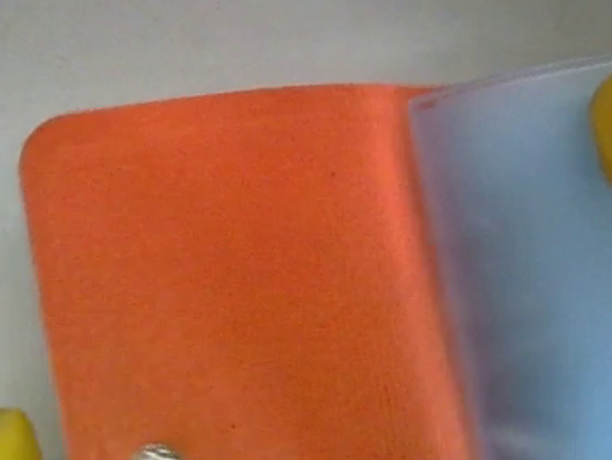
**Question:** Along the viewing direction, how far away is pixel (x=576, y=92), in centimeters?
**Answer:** About 12.6 cm from the camera.

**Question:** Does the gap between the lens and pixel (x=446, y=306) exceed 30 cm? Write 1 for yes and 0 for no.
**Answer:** 0

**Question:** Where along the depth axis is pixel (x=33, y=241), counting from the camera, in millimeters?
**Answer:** 103 mm, roughly.

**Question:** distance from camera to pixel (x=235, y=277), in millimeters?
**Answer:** It's about 107 mm away.

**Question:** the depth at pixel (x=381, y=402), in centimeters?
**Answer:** Estimated at 11.0 cm.

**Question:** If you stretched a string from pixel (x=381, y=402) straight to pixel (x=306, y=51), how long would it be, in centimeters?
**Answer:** 6.4 cm

